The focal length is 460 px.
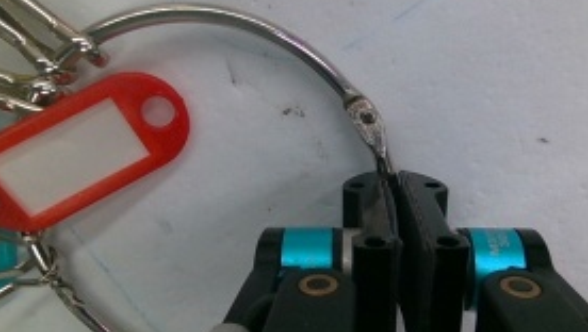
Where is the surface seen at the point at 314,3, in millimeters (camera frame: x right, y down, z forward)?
(5, -35, 100)

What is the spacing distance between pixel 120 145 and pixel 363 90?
0.176 feet

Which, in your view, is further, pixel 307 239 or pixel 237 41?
pixel 237 41

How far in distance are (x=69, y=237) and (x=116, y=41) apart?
4.8 centimetres

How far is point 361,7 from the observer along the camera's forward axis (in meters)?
0.099

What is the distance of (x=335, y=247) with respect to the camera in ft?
0.254

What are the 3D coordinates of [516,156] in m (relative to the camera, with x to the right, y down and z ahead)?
(0.051, -0.002, 0.100)

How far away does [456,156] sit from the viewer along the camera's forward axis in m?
0.102

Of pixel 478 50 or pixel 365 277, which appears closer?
pixel 365 277

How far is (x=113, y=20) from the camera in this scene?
10.4cm

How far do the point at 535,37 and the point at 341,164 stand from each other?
0.165 feet

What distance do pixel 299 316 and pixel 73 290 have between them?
0.079 m

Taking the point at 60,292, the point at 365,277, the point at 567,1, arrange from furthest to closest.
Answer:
the point at 60,292, the point at 567,1, the point at 365,277

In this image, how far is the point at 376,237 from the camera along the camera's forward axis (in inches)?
2.90

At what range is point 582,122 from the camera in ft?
0.319

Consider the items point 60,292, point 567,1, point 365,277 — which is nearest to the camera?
point 365,277

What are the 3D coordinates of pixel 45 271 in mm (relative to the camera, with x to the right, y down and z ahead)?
(-58, 25, 115)

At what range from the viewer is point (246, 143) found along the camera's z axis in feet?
0.351

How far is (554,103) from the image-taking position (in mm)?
97

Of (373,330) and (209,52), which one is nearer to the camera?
(373,330)

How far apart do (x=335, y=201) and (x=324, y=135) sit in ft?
0.051

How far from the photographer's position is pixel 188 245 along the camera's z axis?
113mm

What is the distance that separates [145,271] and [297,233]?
5.2cm
